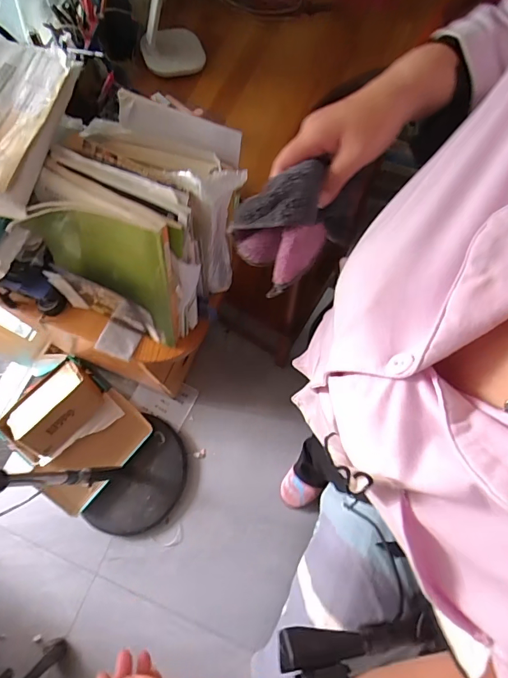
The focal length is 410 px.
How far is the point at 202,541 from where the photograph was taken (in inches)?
54.75

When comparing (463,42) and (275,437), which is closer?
(463,42)

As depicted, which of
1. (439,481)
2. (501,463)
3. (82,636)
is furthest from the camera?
(82,636)

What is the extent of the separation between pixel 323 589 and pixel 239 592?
1.715 feet

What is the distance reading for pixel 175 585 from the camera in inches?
53.48

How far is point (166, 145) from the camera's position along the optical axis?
1.853 feet

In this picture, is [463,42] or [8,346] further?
[8,346]

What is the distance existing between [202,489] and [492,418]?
1.328m

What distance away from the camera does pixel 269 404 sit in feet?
5.138

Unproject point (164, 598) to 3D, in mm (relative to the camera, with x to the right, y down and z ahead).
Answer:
(-279, 800, 1346)

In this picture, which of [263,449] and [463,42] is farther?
[263,449]

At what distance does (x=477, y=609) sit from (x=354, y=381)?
0.455 ft

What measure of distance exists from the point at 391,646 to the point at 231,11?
1373 mm

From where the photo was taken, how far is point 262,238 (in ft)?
1.345

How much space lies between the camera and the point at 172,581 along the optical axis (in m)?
1.361

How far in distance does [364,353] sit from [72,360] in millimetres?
1378

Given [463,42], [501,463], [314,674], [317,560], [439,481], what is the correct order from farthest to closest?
[317,560], [314,674], [463,42], [439,481], [501,463]

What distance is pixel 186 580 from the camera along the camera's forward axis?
1.365 meters

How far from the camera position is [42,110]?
1.638 feet

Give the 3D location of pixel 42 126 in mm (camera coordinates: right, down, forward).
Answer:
(-271, -273, 510)

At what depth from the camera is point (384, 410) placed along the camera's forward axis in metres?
0.252

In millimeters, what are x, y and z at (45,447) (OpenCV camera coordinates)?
(-649, 334, 1318)

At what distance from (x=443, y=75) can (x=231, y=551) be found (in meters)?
1.418
